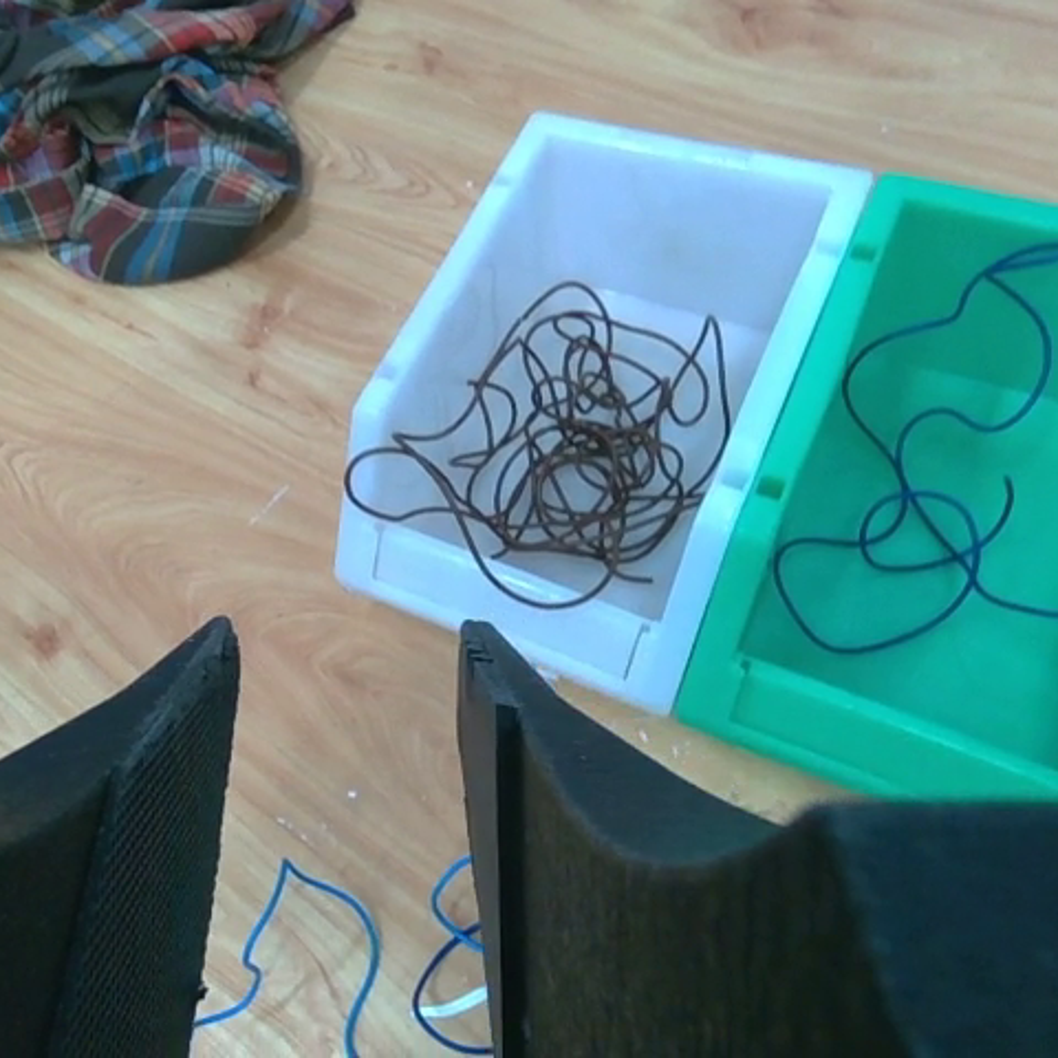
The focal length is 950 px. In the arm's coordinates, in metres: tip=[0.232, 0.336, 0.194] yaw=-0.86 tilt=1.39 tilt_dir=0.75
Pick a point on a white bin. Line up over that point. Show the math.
White bin: at (697, 230)
Spot straight below the gripper: (488, 863)
Offset right in the picture ≈ 0.092 m
Offset up in the picture ≈ 0.207 m
Picture right, in the arm's axes = (cos(yaw), sin(yaw)) = (cos(-0.86), sin(-0.86)) = (0.652, -0.758)
Picture up, in the arm's axes = (-sin(yaw), cos(yaw)) = (0.758, 0.652)
Move = offset right × picture right + offset up × picture up = 0.092 × (0.652, -0.758) + 0.207 × (0.758, 0.652) = (0.217, 0.065) m
Goal = tip + move = (0.232, 0.336) + (0.217, 0.065) = (0.449, 0.401) m
Length of the move = √(0.217² + 0.065²) = 0.227 m
Already lined up (within 0.02 m)? 0.227 ≥ 0.02, so no
